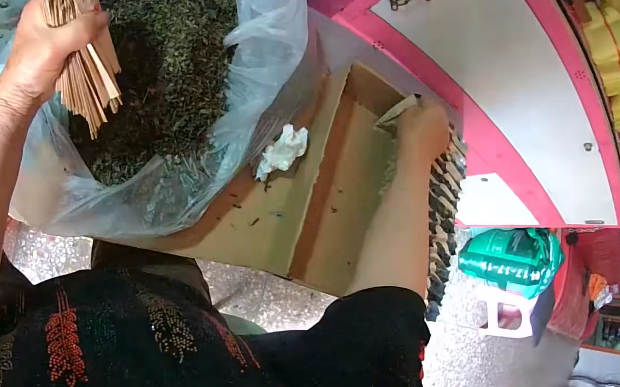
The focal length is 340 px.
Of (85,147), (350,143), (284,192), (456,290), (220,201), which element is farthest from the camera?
(456,290)

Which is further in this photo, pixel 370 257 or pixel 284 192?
pixel 284 192

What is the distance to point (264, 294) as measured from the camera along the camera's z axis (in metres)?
1.022

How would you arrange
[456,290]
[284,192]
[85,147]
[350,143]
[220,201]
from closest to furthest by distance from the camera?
1. [85,147]
2. [220,201]
3. [284,192]
4. [350,143]
5. [456,290]

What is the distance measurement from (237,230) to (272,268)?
7.2cm

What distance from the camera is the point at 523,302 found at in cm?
148.2

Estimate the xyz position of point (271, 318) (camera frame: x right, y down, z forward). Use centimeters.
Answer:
(-11.9, 40.1, 102.5)

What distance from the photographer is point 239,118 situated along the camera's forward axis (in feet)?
1.222

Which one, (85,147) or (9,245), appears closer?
(85,147)

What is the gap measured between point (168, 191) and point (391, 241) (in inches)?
9.81

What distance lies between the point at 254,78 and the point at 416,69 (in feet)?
1.399

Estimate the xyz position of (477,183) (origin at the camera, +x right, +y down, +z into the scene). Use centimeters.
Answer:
(57.9, -5.1, 105.6)

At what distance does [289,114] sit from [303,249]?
0.189 meters

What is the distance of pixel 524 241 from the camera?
1.399 m

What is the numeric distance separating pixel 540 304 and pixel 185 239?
176.9 cm

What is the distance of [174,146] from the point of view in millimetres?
348

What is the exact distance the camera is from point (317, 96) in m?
0.493

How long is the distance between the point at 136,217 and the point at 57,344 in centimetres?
17.7

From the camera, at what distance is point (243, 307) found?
97.8cm

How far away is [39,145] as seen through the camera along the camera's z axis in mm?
265

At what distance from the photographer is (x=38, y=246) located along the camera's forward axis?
68.2 cm

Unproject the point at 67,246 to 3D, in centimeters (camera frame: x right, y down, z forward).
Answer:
(-65.3, 12.7, 72.9)
